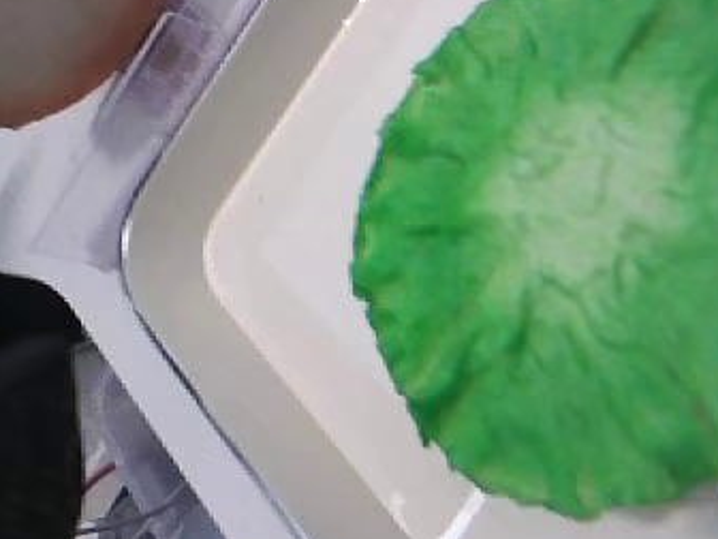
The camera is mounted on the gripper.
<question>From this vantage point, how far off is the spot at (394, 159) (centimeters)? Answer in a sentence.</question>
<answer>The spot at (394, 159) appears at a camera distance of 25.6 centimeters.</answer>
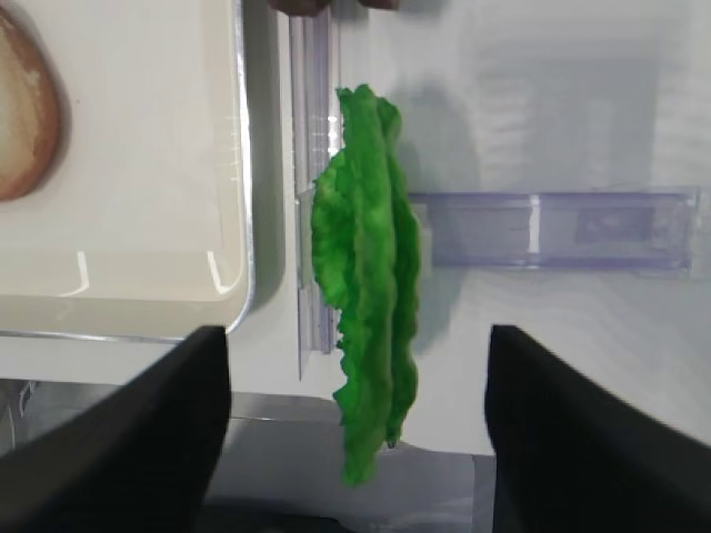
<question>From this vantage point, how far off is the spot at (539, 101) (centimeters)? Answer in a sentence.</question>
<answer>The spot at (539, 101) appears at a camera distance of 22.4 centimeters.</answer>
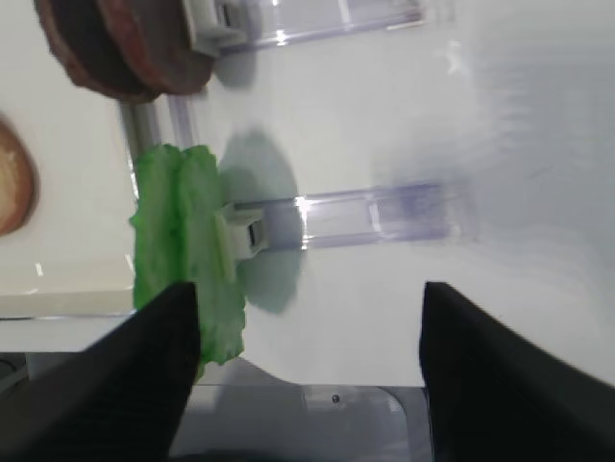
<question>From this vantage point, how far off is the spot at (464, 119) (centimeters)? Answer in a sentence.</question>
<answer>The spot at (464, 119) appears at a camera distance of 26.5 centimeters.</answer>
